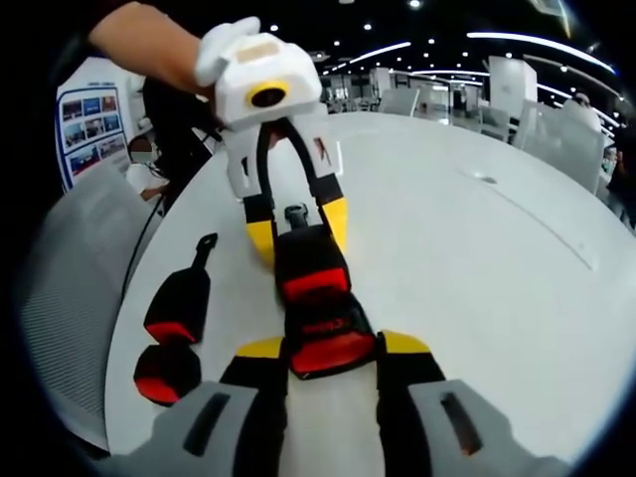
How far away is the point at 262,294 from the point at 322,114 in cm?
15.9

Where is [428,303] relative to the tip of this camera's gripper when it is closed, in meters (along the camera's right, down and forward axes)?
(0.077, -0.016, 0.021)

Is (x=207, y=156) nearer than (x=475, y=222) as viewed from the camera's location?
No

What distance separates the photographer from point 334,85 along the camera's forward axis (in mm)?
4930

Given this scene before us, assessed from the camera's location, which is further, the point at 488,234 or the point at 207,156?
the point at 207,156

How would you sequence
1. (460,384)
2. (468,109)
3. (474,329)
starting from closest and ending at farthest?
(460,384) → (474,329) → (468,109)

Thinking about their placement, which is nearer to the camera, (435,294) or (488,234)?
(435,294)

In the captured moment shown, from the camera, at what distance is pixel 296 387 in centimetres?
11.1

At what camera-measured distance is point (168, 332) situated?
0.118 m

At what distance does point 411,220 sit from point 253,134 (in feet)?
0.628

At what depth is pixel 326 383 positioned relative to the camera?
0.112 meters

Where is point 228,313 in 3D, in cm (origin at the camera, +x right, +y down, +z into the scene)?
(-8.5, 6.0, 16.2)

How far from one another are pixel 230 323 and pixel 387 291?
0.132m

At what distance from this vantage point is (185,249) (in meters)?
0.247

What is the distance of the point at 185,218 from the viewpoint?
0.329 metres

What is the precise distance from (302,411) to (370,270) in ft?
0.417

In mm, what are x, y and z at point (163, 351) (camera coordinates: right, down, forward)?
(-117, 77, 103)

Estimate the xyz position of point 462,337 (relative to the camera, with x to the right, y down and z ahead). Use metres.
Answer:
(0.099, 0.067, 0.118)

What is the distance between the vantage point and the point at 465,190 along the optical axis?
0.924 ft

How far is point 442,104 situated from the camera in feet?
13.710

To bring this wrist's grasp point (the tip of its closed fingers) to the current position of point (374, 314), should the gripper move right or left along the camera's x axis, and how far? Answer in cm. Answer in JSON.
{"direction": "right", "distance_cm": 3.2}

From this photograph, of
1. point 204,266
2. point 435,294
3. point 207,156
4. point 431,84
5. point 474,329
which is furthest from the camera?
point 431,84

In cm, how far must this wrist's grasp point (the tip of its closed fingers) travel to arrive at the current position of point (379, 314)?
4.3

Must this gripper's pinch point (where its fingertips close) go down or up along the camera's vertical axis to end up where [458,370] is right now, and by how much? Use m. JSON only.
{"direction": "down", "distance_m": 0.021}

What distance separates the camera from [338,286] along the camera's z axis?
142 mm

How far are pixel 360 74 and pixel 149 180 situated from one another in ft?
20.403

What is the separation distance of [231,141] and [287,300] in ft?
0.422
